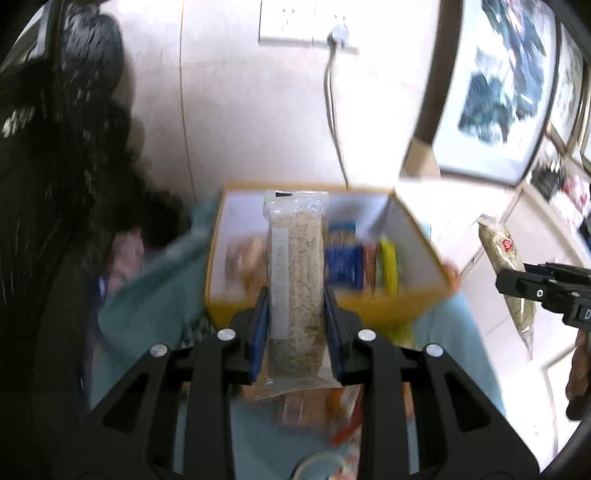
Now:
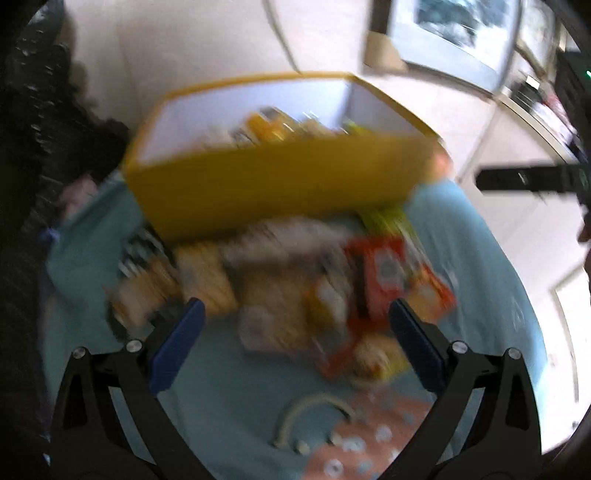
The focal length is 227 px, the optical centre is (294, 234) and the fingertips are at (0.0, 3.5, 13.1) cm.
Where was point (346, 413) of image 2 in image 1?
[342, 467]
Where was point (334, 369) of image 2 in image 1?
[339, 439]
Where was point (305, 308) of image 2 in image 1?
[328, 405]
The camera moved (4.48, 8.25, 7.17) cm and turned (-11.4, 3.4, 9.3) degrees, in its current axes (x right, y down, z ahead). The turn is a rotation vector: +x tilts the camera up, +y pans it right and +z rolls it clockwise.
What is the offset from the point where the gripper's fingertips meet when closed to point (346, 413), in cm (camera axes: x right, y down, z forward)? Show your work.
In image 1: (342, 467)
Lens distortion: too large to triangulate
Depth ~ 14.2 cm
Right of the camera ~ 4.4 cm
Down from the camera ~ 14.9 cm
From the fingertips = (right, down, depth) - fingertips = (4.4, 14.9, 14.2) - (0.0, 3.5, 13.1) = (4.4, 11.4, 1.1) cm
Between the fingers? no
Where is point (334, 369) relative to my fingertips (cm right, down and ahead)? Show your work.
In image 1: (339, 439)
Lens distortion: too large to triangulate
Depth ~ 16.2 cm
Right of the camera ~ 3.3 cm
Down from the camera ~ 11.1 cm
From the fingertips = (right, down, depth) - fingertips = (3.3, 11.1, 16.2) - (0.0, 3.5, 13.1) = (3.3, 7.6, 3.1) cm
Between the fingers? no
